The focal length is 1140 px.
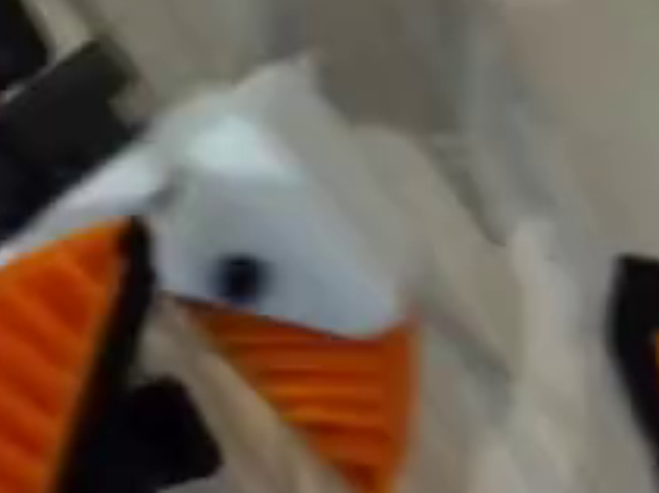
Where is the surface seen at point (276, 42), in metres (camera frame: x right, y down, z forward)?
(-0.018, -0.069, 0.381)

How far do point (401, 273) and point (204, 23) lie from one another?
182 mm

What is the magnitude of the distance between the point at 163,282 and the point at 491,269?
0.192 meters

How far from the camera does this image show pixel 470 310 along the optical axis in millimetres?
409

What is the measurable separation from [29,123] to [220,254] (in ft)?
0.164

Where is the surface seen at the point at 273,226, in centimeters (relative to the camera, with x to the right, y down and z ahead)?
(-1.1, -0.4, 22.1)

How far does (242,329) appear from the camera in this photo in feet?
0.790

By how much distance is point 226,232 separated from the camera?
22.1cm

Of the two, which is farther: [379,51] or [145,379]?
[145,379]

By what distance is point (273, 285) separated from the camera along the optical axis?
22.8 cm

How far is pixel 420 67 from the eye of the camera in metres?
0.372

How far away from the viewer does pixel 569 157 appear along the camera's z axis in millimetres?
372

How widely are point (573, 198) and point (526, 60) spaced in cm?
5.0

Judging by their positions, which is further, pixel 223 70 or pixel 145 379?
pixel 145 379

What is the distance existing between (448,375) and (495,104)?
109 millimetres

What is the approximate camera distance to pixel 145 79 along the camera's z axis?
1.314 feet

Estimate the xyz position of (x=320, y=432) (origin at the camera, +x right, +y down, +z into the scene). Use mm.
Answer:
(-2, 40, 248)

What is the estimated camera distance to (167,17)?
387 mm

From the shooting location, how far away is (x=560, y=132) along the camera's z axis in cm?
36.9
